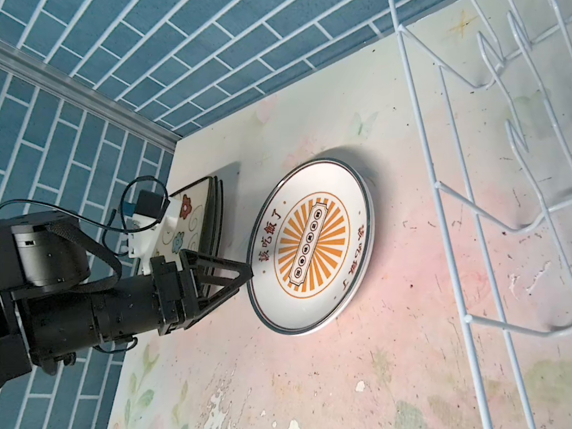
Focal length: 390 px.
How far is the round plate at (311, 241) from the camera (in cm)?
44.6
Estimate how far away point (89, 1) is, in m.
0.559
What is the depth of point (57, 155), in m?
0.735
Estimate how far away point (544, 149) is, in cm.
33.2
